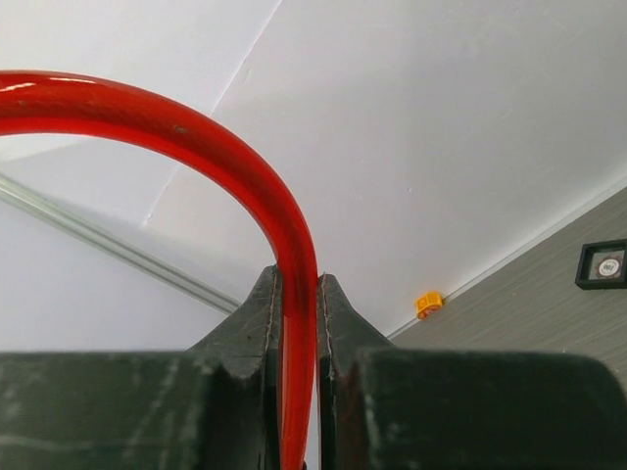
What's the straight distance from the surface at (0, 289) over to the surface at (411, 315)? around 0.811 m
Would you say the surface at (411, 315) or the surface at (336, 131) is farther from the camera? the surface at (411, 315)
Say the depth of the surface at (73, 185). around 0.832 m
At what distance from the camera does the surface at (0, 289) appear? around 0.744 m
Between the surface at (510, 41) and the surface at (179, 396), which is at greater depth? the surface at (510, 41)
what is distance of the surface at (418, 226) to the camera around 0.797 m
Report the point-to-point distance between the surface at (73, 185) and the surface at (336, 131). around 0.535 m
